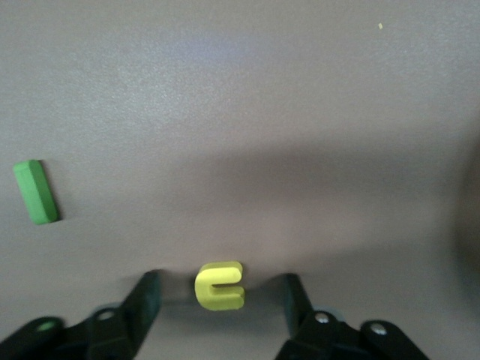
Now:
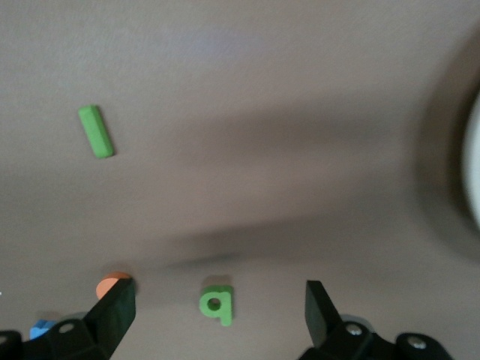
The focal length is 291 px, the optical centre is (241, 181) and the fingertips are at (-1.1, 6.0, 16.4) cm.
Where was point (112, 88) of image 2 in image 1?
[59, 139]
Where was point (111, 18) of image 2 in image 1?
[71, 52]
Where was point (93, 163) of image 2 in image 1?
[31, 230]
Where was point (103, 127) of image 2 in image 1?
[45, 185]
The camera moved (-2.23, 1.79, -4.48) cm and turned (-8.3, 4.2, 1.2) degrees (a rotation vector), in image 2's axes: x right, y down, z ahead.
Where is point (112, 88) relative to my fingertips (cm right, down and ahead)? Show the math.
Same point in image 1: (59, 139)
Lens distortion: small
Corrected for the turn = (59, 139) rotated by (8.3, -4.2, -1.2) degrees = (20, 96)
Disparity in x = 20 − 112 = -92 px
Pixels from centre = 20 − 241 = -221 px
Depth = (focal length × move right − pixels from centre × move ahead) ÷ disparity = (291 × (-2.23) − (-221) × (-4.48)) ÷ (-92) = (-648.93 − 990.08) ÷ (-92) = -1639.01 ÷ (-92) = 17.8 cm
Right of the camera = (x − centre x) × depth ÷ focal length = (112 − 241) × 17.8 ÷ 291 = -7.9 cm
Down from the camera = (y − centre y) × depth ÷ focal length = (88 − 181) × 17.8 ÷ 291 = -5.7 cm
Offset = (right, down, depth) − fingertips = (-7.9, -5.7, 17.8) − (-1.1, 6.0, 16.4) = (-6.8, -11.7, 1.4) cm
Between the fingers? no
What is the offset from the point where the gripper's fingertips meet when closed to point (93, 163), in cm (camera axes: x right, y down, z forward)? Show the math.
Same point in image 1: (31, 230)
Lens distortion: small
Corrected for the turn = (31, 230) rotated by (8.3, -4.2, -1.2) degrees = (1, 194)
Disparity in x = 1 − 93 = -92 px
Pixels from centre = 1 − 241 = -240 px
Depth = (focal length × move right − pixels from centre × move ahead) ÷ disparity = (291 × (-2.23) − (-240) × (-4.48)) ÷ (-92) = (-648.93 − 1075.2) ÷ (-92) = -1724.13 ÷ (-92) = 18.7 cm
Right of the camera = (x − centre x) × depth ÷ focal length = (93 − 241) × 18.7 ÷ 291 = -9.5 cm
Down from the camera = (y − centre y) × depth ÷ focal length = (163 − 181) × 18.7 ÷ 291 = -1.2 cm
Offset = (right, down, depth) − fingertips = (-9.5, -1.2, 18.7) − (-1.1, 6.0, 16.4) = (-8.4, -7.2, 2.3) cm
Between the fingers? no
